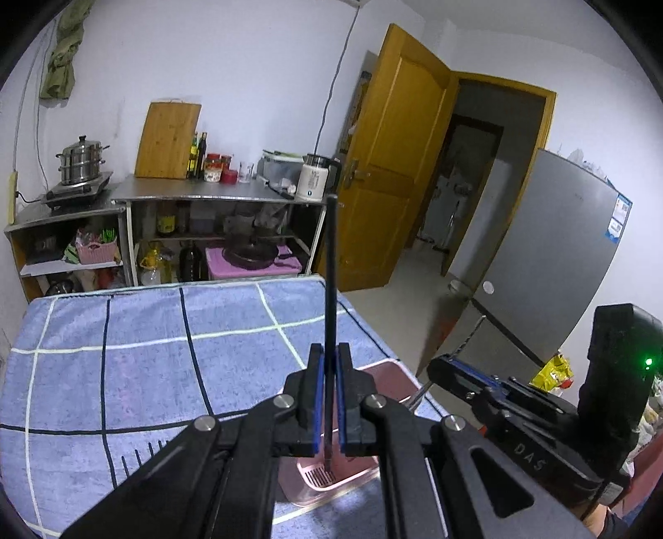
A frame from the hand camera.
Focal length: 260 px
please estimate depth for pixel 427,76 1.17 m
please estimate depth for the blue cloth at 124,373 0.27 m
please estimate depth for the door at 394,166 1.52 m
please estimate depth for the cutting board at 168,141 1.00 m
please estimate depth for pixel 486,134 2.27 m
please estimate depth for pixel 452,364 0.15 m
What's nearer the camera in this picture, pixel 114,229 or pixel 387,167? pixel 114,229
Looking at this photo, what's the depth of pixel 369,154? 1.36 m
